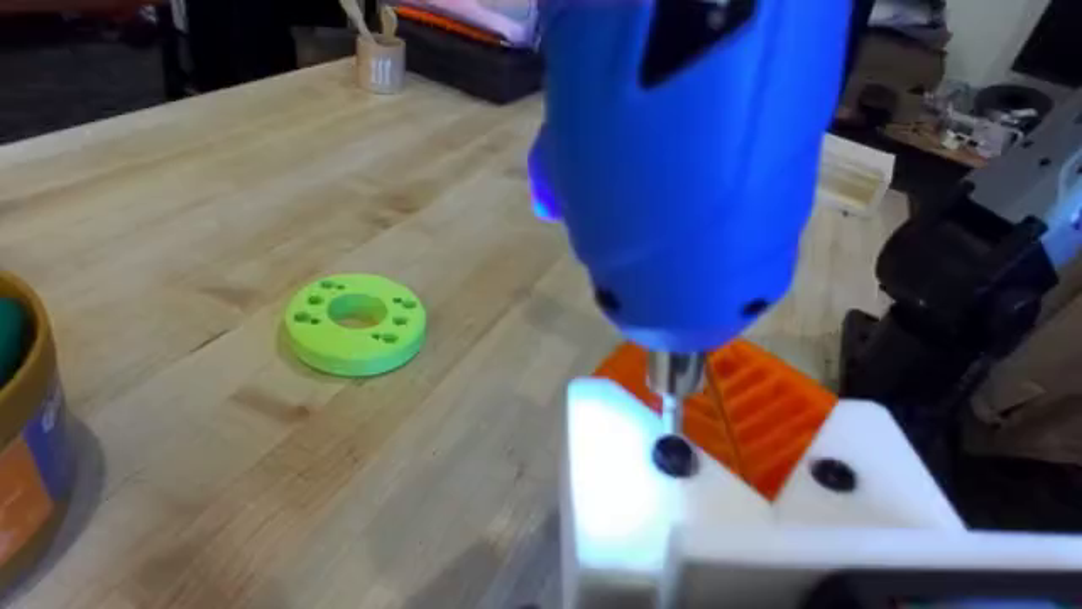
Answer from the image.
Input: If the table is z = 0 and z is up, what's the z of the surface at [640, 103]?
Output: 26.3cm
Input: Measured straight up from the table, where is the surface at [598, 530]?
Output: 21.9cm
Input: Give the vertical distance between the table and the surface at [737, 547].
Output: 23.0cm
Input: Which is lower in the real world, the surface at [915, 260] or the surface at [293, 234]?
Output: the surface at [293, 234]
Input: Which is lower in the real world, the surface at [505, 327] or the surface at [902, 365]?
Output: the surface at [505, 327]
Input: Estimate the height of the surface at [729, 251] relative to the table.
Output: 24.4cm
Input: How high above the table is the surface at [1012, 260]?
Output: 14.8cm
